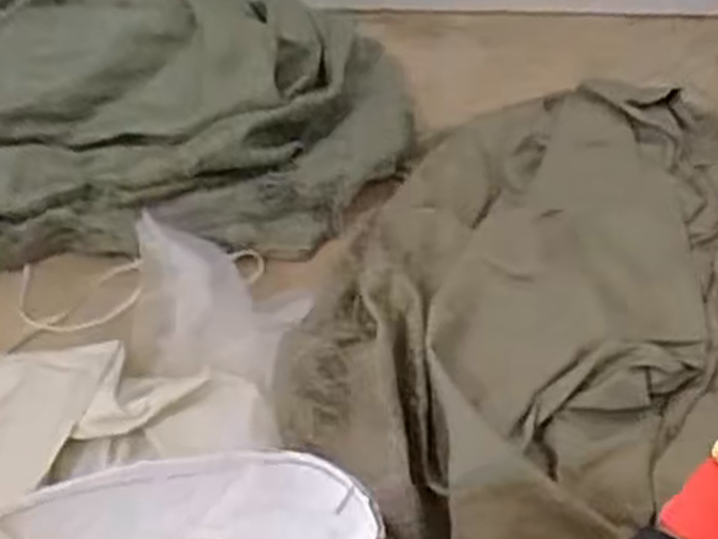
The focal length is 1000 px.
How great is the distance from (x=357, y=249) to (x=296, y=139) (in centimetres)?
14.9

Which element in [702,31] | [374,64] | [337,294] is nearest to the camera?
[337,294]

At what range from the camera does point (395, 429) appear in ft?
2.799

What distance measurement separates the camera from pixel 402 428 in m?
0.857

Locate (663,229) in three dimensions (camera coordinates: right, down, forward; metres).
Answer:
(0.341, -0.046, 1.090)

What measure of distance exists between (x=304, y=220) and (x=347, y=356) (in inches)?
10.33

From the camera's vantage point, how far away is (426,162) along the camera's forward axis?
3.908ft

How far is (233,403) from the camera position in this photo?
3.050 ft

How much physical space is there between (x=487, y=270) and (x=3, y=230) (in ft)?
1.737

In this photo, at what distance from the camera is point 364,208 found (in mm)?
1165

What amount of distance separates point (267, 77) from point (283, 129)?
5.9 centimetres

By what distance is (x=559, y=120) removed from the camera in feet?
3.930

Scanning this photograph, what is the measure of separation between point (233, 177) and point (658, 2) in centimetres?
76.8

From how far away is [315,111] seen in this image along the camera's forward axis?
1.188m

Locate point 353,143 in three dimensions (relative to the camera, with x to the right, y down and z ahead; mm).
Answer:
(-3, -146, 1204)

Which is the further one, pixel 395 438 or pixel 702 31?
pixel 702 31

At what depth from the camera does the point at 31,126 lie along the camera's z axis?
117.9 cm

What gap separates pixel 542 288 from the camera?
3.362ft

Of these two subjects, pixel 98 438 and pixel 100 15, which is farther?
pixel 100 15

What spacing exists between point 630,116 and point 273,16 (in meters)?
0.466

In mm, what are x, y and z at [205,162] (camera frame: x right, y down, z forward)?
(-162, -115, 1151)

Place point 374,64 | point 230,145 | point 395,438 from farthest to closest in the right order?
point 374,64
point 230,145
point 395,438
